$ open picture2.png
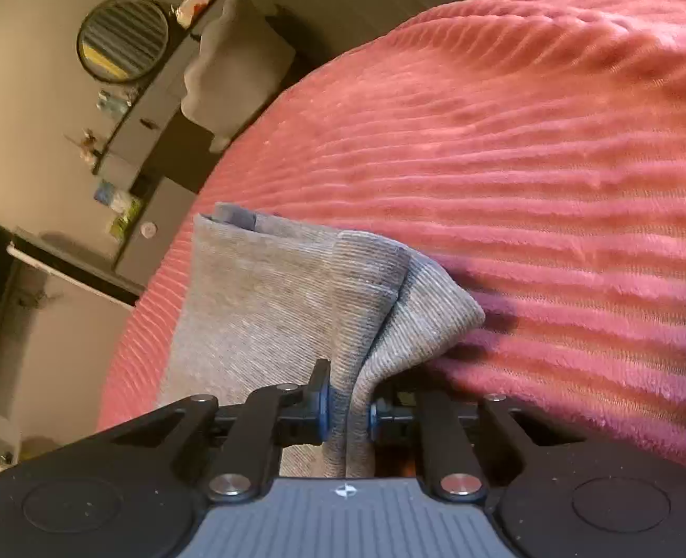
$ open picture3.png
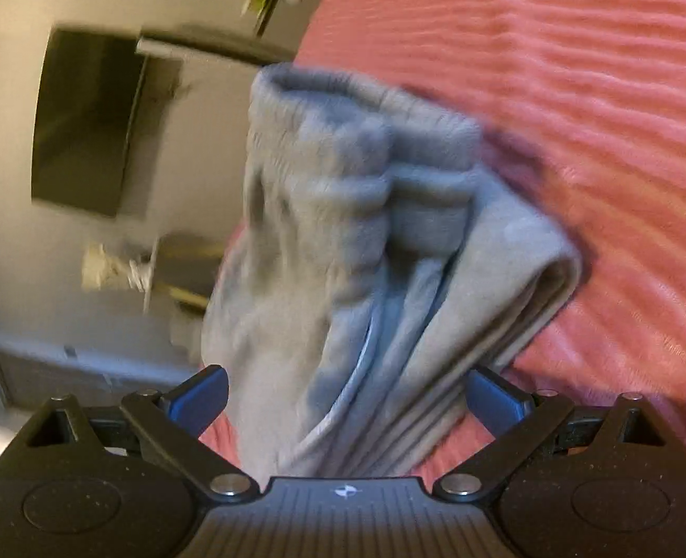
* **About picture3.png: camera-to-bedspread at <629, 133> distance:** 103 mm.
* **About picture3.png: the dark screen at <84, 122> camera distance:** 1494 mm.
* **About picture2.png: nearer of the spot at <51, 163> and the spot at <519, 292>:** The spot at <519, 292>.
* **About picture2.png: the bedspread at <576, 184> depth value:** 123 mm.
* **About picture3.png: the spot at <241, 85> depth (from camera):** 1654 mm.
